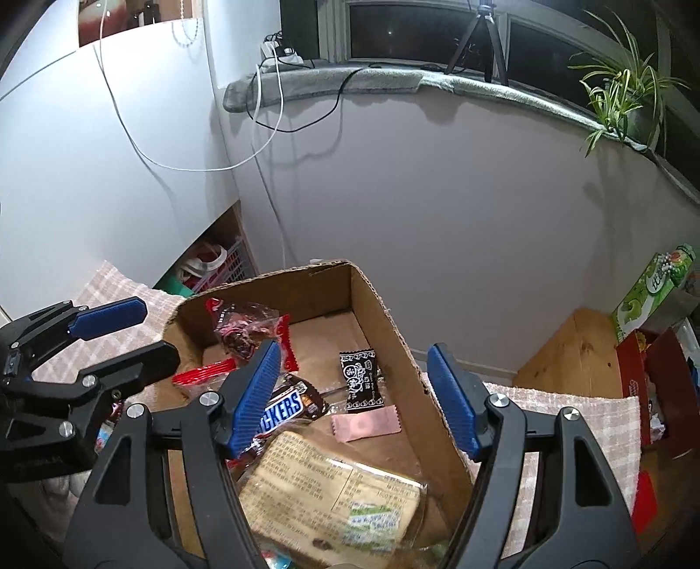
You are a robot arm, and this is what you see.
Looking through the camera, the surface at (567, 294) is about 52 centimeters away.
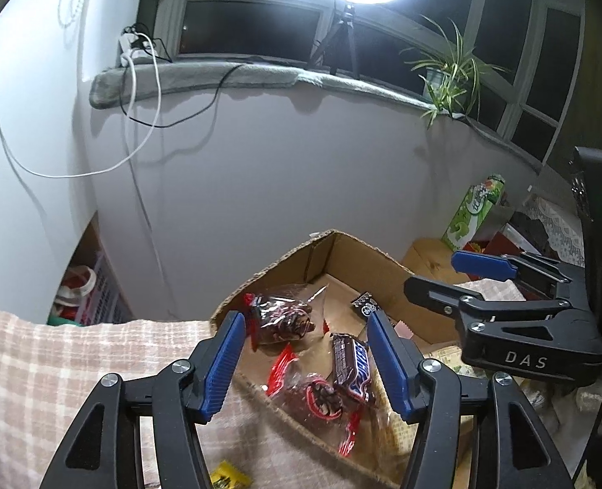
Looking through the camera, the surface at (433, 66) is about 52 centimeters away.
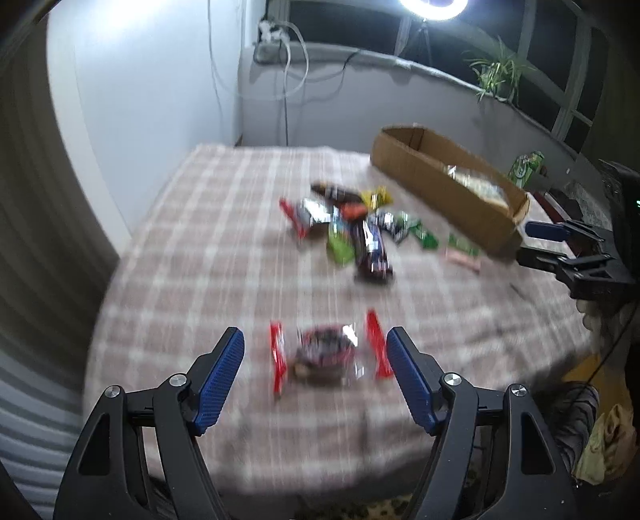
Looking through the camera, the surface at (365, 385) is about 17 centimeters away.
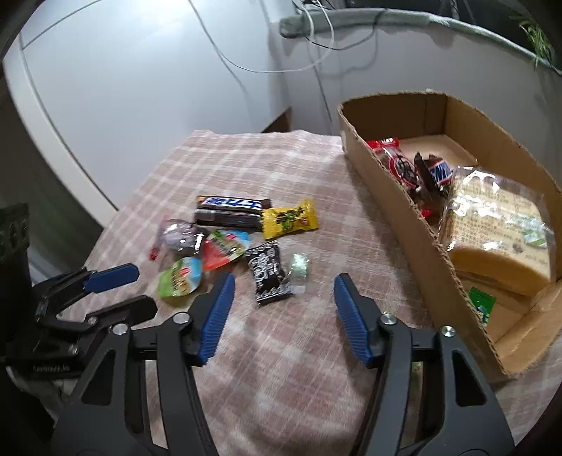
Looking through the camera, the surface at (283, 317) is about 14 centimeters away.
